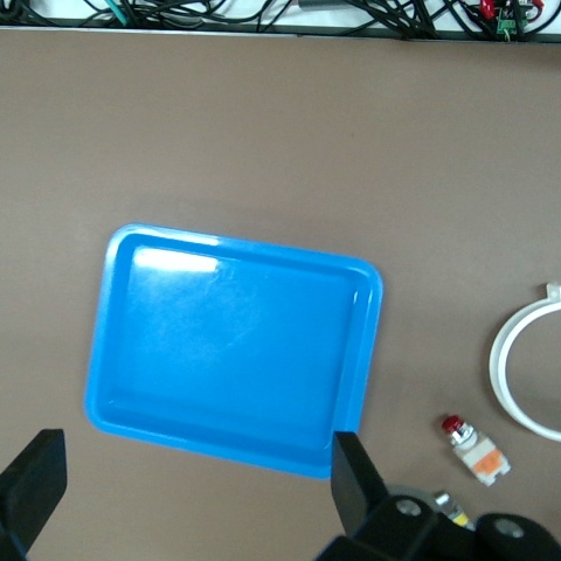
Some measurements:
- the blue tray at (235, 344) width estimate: 13.0 inches.
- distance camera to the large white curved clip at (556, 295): 20.0 inches.
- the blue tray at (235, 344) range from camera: 22.4 inches.
